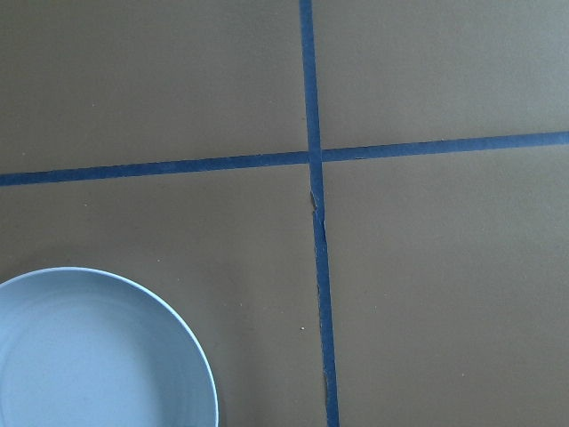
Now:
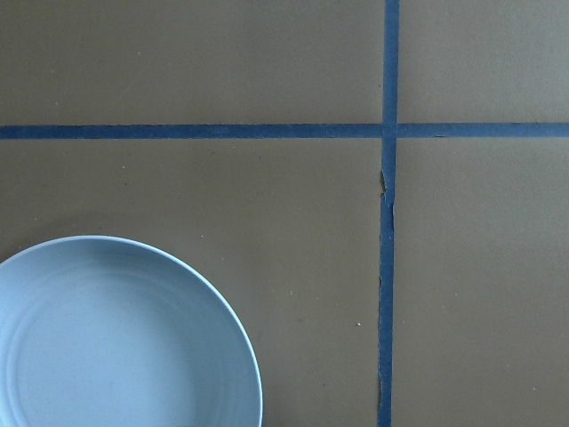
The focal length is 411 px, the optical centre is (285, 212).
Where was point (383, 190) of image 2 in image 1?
[314, 209]
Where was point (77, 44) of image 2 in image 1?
[39, 100]
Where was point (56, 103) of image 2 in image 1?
[23, 153]
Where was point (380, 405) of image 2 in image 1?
[328, 399]
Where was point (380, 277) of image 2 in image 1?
[317, 285]
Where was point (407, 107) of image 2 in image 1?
[329, 135]
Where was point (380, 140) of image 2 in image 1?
[307, 165]
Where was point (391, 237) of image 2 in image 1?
[325, 249]
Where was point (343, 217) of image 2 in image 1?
[281, 235]
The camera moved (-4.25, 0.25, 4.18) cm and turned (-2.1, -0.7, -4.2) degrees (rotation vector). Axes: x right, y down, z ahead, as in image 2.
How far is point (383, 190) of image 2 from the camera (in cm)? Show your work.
In image 1: (314, 209)
Lens distortion: small
Without the rotation = (314, 209) rotated by (2.1, 0.7, 4.2) degrees = (320, 196)
Shift in x = 320 - 383 = -63 px
Pixels from centre = 320 - 285 = 35 px
Depth = (focal length * move right - pixels from centre * move ahead) / shift = (411 * (-4.25) - 35 * 4.18) / (-63) = (-1746.75 - 146.3) / (-63) = -1893.05 / (-63) = 30.0 cm
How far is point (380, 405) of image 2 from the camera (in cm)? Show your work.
In image 1: (328, 399)
Lens distortion: small
Without the rotation = (328, 399) rotated by (2.1, 0.7, 4.2) degrees = (319, 384)
Shift in x = 319 - 380 = -61 px
Pixels from centre = 319 - 285 = 34 px
Depth = (focal length * move right - pixels from centre * move ahead) / shift = (411 * (-4.25) - 34 * 4.18) / (-61) = (-1746.75 - 142.12) / (-61) = -1888.87 / (-61) = 31.0 cm
